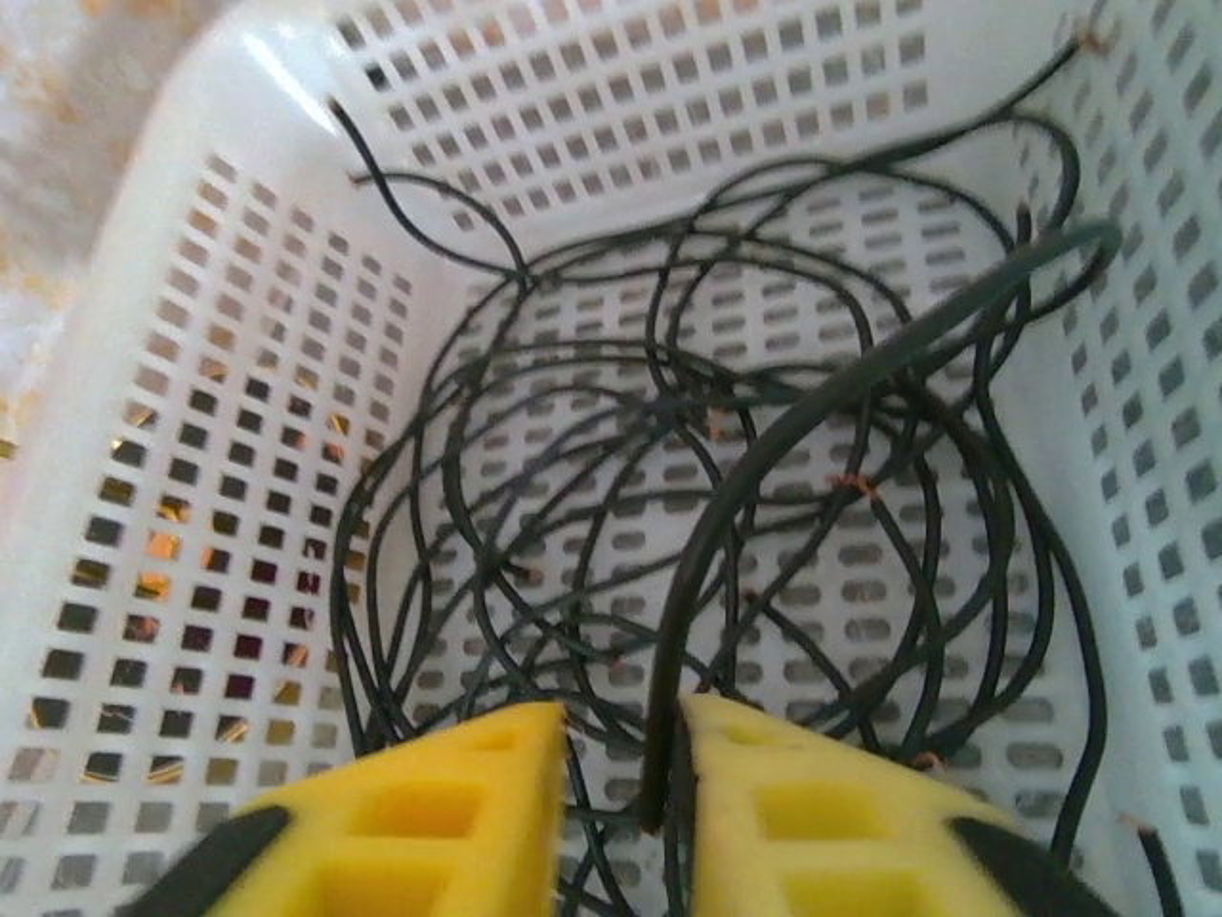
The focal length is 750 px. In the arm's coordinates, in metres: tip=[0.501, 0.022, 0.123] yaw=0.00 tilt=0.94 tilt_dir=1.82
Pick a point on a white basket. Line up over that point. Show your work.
White basket: at (182, 402)
Spot straight below the gripper: (751, 776)
Offset right in the image ≈ -0.132 m
Offset up in the image ≈ 0.093 m
Image right, in the arm's axes = (cos(yaw), sin(yaw)) = (cos(0.00), sin(0.00)) = (1.000, 0.000)
Image up, in the arm's axes = (-sin(yaw), cos(yaw)) = (0.000, 1.000)
Move = offset right · image right + offset up · image up = -0.132 · (1.000, 0.000) + 0.093 · (0.000, 1.000) = (-0.132, 0.093) m
New position = tip + move = (0.501, 0.022) + (-0.132, 0.093) = (0.369, 0.115) m
Distance to move = √((-0.132)² + 0.093²) = 0.161 m
Already lined up (within 0.02 m)? 0.161 ≥ 0.02, so no
